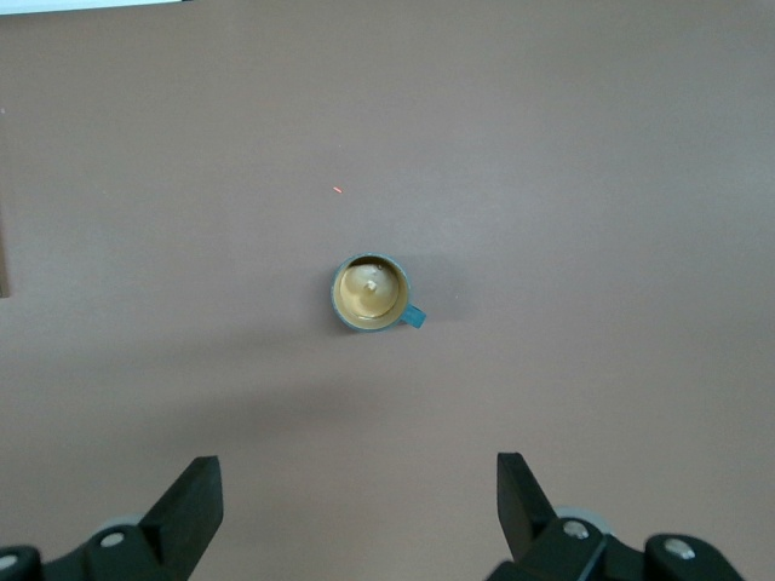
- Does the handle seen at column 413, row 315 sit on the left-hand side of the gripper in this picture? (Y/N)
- N
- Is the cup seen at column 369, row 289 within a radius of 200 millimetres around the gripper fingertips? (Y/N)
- N
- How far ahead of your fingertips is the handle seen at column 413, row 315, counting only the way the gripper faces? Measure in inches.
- Close to 15.8 inches.
